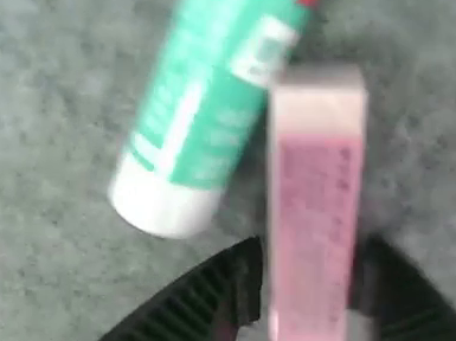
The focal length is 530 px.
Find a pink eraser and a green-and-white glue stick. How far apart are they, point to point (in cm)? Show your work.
Pink eraser: pixel (315, 200), depth ≈ 10.1 cm
Green-and-white glue stick: pixel (241, 52), depth ≈ 9.2 cm
Difference in the image plane ≈ 2.9 cm
Depth difference = 10.1 - 9.2 = 0.9 cm
Distance = √(difference in the image plane² + depth difference²) = √(2.9² + 0.9²) = 3.0 cm
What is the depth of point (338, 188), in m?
0.099
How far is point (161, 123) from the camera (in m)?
0.099
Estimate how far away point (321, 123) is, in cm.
9.4
